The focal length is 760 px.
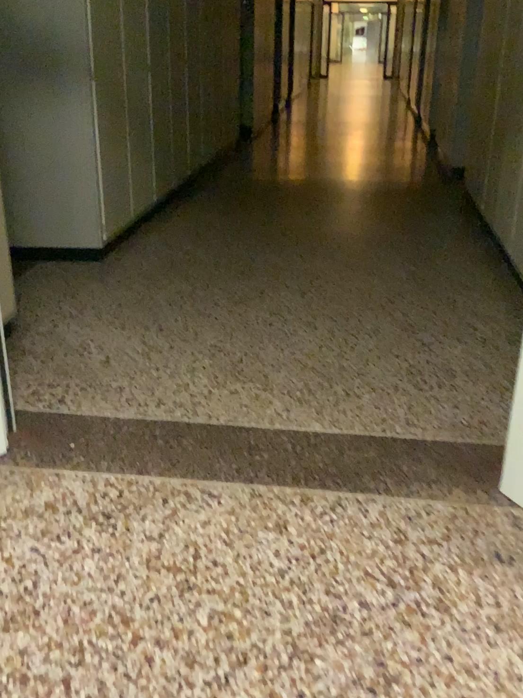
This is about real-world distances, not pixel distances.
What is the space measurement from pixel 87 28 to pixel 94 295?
1610 mm

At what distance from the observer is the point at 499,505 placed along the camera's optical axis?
8.01 feet

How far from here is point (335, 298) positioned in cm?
428

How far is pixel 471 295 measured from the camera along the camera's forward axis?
4.35 meters

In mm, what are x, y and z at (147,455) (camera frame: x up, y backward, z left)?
(-380, -2704, 408)

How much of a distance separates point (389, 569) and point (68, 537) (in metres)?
0.95

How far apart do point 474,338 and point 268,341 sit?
103 centimetres

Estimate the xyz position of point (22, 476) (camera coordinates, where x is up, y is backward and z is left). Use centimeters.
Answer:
(-43, -256, 81)

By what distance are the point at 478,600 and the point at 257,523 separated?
2.24ft

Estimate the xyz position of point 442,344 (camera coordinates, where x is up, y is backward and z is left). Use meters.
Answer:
(0.02, -3.66, -0.88)

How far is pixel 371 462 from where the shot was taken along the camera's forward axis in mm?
2685

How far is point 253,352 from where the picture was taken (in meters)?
3.57

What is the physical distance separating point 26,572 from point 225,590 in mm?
560

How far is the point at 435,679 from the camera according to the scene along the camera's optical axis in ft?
5.87

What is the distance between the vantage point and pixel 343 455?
8.94 ft

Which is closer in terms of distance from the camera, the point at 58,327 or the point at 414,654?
the point at 414,654

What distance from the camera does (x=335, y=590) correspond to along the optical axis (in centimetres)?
207

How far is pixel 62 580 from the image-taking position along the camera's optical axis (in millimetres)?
2093

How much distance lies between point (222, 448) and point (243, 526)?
0.47m
